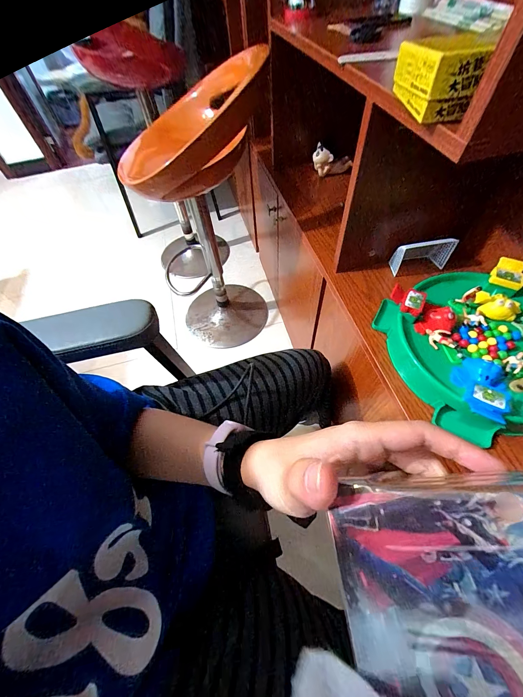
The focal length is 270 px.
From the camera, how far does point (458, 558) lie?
9.3 centimetres

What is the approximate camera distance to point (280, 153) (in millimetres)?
901

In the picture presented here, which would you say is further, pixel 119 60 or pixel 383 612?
pixel 119 60

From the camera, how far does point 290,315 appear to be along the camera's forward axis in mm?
1326

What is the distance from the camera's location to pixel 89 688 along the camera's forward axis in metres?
0.167

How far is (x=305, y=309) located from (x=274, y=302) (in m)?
0.148

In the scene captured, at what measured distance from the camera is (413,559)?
0.099m

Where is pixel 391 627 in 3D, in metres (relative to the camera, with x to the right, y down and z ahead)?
(0.045, 0.098, 0.096)

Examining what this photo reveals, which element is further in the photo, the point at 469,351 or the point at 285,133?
the point at 285,133

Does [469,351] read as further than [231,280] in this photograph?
No

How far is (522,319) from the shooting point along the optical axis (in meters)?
0.474

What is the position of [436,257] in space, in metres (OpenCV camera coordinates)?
(0.381, -0.198, 0.597)

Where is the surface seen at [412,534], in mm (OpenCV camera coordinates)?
(56, 69, 102)

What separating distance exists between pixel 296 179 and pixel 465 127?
85.9 cm

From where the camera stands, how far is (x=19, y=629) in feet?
0.549

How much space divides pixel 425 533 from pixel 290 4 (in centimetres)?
87.9

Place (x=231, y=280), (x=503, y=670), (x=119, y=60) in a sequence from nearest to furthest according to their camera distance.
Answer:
(x=503, y=670) < (x=119, y=60) < (x=231, y=280)

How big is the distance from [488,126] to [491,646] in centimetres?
63.6

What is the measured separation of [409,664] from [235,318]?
3.756 ft

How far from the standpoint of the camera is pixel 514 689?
0.078 metres

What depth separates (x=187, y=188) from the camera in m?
0.622

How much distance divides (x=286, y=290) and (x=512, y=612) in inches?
48.91

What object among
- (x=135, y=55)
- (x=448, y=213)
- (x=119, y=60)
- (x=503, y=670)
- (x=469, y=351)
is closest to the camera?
(x=503, y=670)
